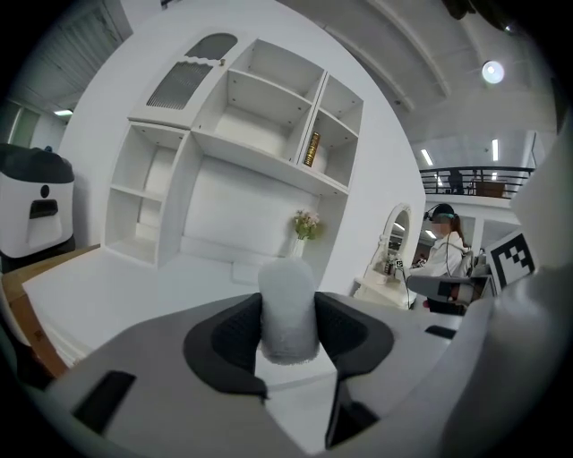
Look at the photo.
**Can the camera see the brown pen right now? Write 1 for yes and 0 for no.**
0

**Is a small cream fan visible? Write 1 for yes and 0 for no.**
0

**Say which is nearer to the lens: the surface at (367, 173) or the small white fuzzy cylinder seen at (287, 308).**
small white fuzzy cylinder seen at (287, 308)

**Give me the depth of the surface at (387, 152). (Unit: m)**
1.008

**Depth check: which is nearer the camera, the surface at (354, 143) or the surface at (241, 311)?**
surface at (241, 311)

